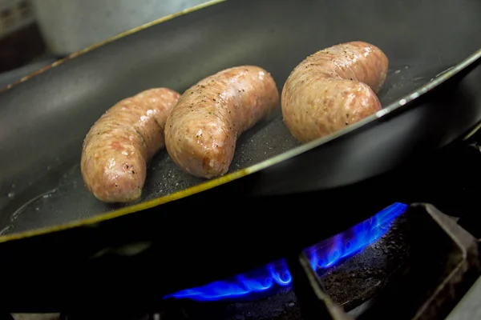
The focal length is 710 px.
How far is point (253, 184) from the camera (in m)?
0.323
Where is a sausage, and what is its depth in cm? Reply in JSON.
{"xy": [125, 145], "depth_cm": 43.3}
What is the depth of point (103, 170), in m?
0.417
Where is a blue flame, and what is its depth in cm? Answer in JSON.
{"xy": [313, 253], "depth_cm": 37.7}
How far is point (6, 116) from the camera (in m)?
0.507
